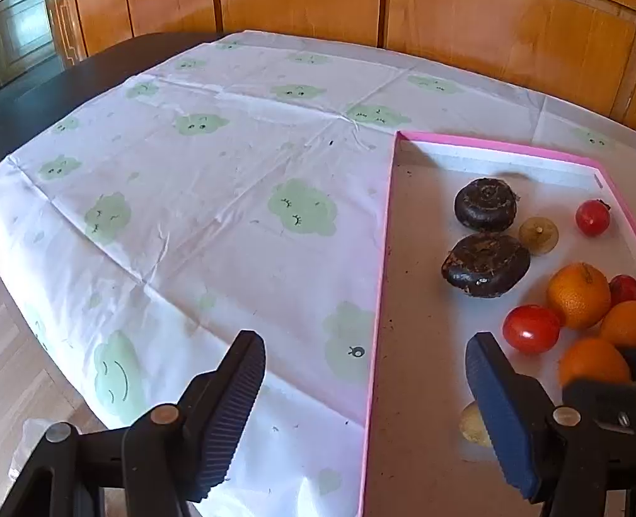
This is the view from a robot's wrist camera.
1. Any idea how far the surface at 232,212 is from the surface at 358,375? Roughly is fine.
6 in.
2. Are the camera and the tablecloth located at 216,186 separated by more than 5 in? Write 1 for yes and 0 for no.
1
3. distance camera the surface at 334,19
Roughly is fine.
22 in.
